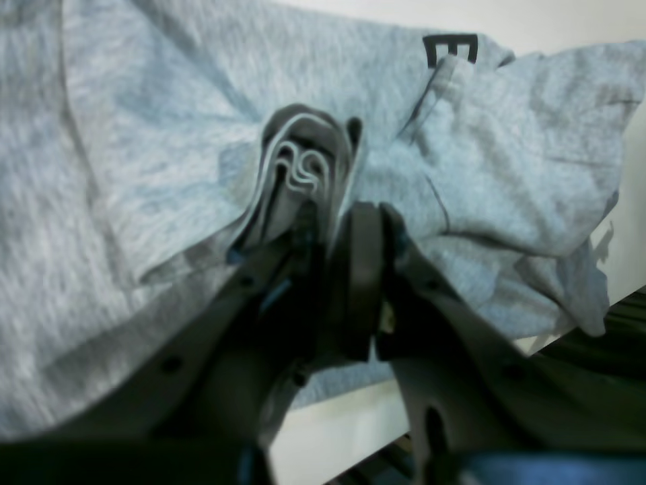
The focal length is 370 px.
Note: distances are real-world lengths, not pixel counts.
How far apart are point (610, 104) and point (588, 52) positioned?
40 millimetres

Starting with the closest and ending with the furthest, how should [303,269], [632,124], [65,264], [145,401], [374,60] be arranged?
[145,401], [303,269], [65,264], [374,60], [632,124]

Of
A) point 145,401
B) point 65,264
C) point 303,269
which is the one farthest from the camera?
point 65,264

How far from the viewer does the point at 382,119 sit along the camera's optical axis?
19.7 centimetres

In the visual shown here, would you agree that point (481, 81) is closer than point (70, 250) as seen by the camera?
No

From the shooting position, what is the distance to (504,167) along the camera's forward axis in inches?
8.51

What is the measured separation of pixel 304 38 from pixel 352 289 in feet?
0.431

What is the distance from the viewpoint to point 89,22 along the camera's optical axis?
5.10 inches

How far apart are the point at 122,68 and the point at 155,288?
0.078 metres

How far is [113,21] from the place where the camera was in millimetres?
132

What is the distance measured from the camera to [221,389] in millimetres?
62

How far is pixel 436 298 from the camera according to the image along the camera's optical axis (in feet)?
0.253

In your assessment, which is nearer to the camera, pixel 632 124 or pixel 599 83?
pixel 599 83

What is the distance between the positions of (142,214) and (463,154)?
16.6cm

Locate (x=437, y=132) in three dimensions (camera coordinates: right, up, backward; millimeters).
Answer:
(65, 62, -201)

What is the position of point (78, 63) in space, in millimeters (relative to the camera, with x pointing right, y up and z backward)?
(-81, 60, -128)

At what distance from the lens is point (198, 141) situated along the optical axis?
0.144 meters

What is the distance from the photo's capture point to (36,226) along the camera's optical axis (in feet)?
0.411

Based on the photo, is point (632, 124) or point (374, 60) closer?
point (374, 60)

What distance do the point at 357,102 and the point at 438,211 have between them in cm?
7.2

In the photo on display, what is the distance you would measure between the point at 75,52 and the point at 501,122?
20.7 cm

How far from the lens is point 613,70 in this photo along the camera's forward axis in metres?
0.243

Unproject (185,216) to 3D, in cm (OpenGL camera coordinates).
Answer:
(-5.0, 1.0, -13.9)
